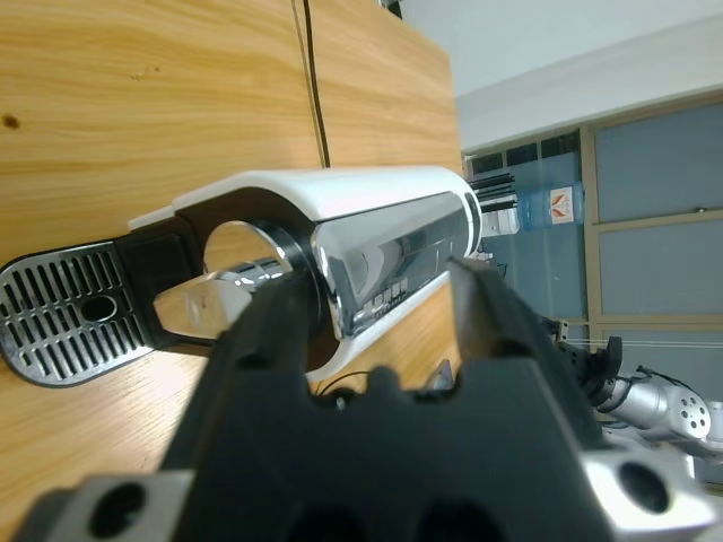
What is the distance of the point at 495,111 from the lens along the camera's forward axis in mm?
2026

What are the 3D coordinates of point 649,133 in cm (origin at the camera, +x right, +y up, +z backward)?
(176.7, 100.2, -207.8)

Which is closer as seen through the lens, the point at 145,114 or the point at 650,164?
the point at 145,114

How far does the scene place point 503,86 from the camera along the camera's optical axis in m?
1.970

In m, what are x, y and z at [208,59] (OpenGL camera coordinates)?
(-0.150, 0.219, -0.311)

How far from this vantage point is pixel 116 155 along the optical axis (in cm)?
24.8

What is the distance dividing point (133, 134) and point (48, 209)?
85 mm

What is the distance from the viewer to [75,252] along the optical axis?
0.208 meters

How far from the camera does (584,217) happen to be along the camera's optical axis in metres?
2.356

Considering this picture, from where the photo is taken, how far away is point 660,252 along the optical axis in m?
2.210

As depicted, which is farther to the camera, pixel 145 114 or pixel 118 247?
pixel 145 114

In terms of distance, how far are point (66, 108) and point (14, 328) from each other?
15.0cm

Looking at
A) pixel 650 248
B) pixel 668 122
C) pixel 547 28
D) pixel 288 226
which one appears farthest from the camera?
pixel 650 248

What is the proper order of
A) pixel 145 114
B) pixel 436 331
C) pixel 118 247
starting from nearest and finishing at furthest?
pixel 118 247
pixel 145 114
pixel 436 331

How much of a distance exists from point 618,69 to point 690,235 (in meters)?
1.175

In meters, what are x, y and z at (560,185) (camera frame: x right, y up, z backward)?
(1.355, 0.755, -2.363)

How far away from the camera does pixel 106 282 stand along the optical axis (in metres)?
0.222

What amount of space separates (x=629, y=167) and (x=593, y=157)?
22.7 centimetres

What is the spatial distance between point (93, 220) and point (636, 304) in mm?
2960

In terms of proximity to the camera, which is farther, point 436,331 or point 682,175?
point 682,175

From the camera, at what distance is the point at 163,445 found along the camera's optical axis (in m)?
0.271

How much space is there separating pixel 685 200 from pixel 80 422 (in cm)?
295.8

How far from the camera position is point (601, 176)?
2248 mm
